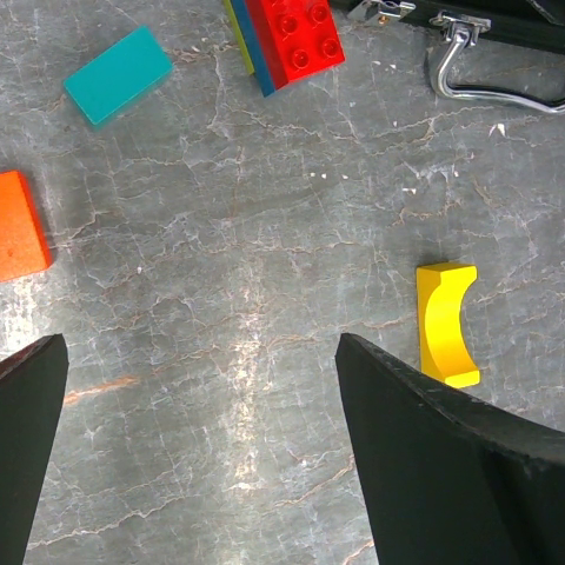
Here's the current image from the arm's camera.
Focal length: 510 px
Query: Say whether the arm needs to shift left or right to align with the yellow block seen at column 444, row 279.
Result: right
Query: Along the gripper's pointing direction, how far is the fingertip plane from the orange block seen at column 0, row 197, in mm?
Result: 108
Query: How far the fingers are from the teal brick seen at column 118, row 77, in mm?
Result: 161
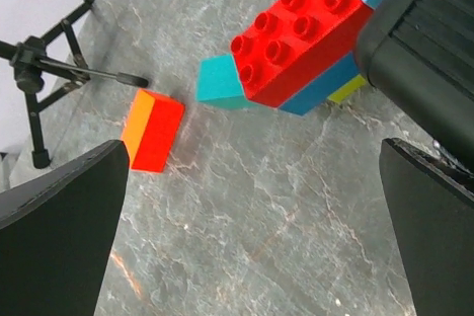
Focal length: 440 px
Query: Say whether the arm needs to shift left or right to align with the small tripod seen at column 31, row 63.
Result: left
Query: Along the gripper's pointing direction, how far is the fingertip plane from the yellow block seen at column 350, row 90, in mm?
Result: 52
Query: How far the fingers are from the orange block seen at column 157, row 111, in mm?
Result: 154
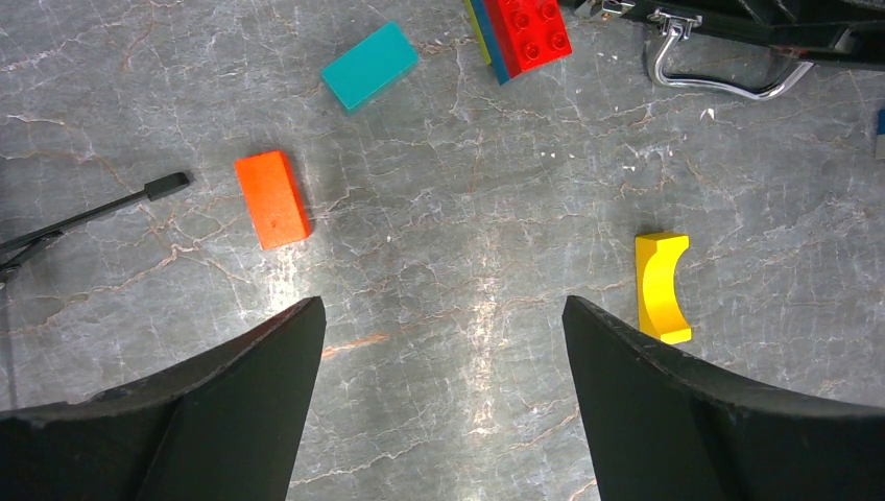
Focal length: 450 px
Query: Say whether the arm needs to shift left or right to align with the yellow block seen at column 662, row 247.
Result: right
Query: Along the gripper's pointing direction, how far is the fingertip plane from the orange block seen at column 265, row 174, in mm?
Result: 108
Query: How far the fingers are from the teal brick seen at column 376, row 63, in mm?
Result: 162
